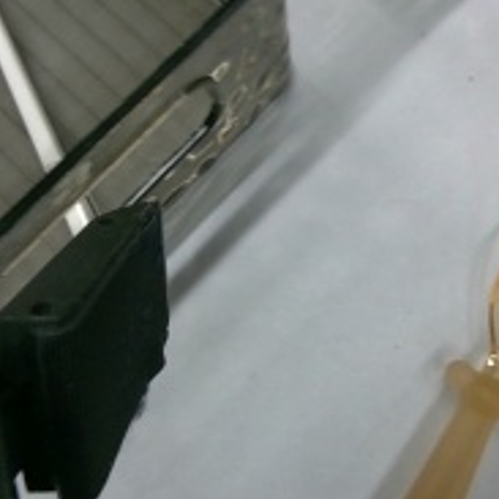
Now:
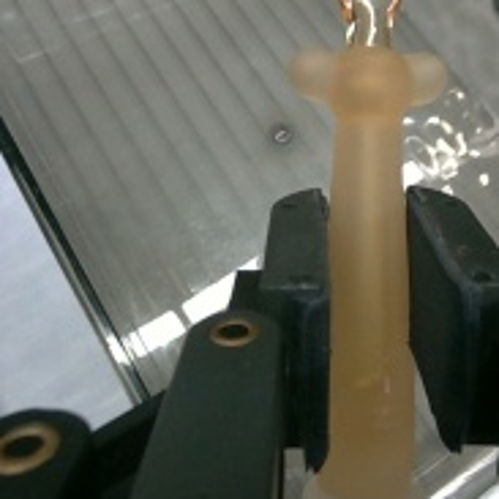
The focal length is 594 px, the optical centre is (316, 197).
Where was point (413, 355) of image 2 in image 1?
on the gripper
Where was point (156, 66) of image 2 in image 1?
out of view
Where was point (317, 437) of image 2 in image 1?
on the gripper
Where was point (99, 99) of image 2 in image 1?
out of view
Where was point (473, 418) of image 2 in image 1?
on the gripper
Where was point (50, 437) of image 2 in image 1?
on the gripper
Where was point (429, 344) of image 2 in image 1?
on the gripper
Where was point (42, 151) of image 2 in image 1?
out of view
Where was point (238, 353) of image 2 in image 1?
on the gripper
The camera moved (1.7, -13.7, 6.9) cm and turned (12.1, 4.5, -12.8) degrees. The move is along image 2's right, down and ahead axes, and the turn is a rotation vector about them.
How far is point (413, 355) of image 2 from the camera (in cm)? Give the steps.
Same point in image 1: it moves with the camera, so can't triangulate
Estimated depth ≈ 9.1 cm
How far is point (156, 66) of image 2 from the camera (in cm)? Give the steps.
Same point in image 1: out of view, so can't triangulate
Estimated depth ≈ 21.7 cm
